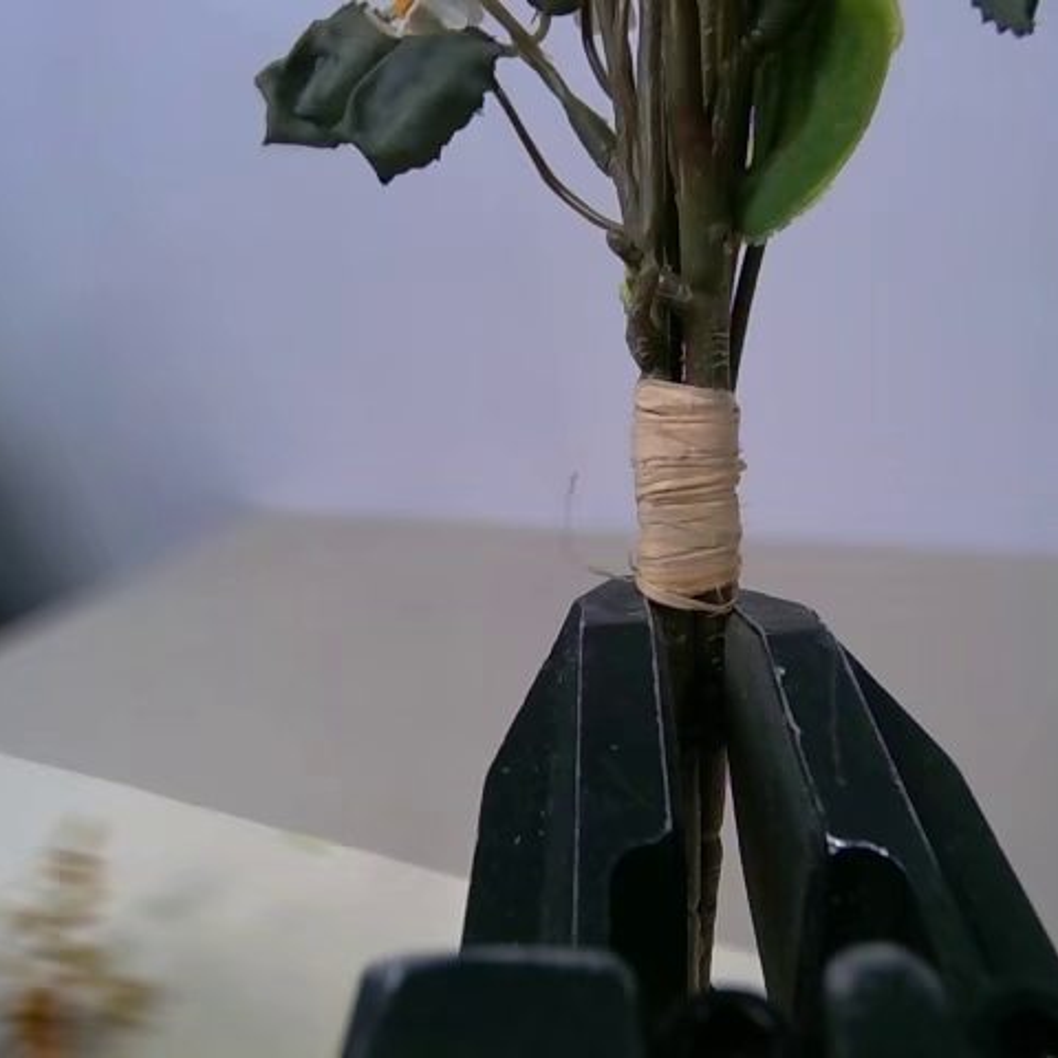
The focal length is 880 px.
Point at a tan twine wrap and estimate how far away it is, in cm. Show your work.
Location: (686, 492)
Opposite edges: (688, 386), (688, 609)
Apparent size = 609 − 386 = 223 px
Real size ≈ 2.3 cm
Distance = focal length × real size ÷ apparent size = 880 × 2.3 ÷ 223 = 9.1 cm
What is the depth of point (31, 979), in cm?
38.0
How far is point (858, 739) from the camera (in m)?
0.07
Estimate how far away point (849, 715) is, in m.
0.07
